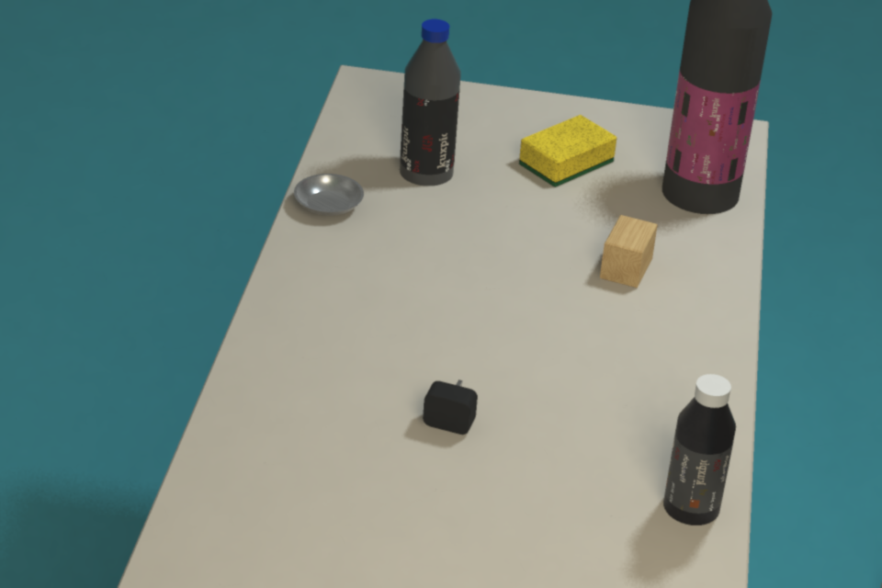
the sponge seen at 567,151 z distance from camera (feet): 7.0
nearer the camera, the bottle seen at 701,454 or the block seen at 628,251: bottle
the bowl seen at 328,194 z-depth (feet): 6.9
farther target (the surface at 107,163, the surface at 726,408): surface at 107,163
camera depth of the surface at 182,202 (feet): 11.5
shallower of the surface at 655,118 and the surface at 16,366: surface at 655,118
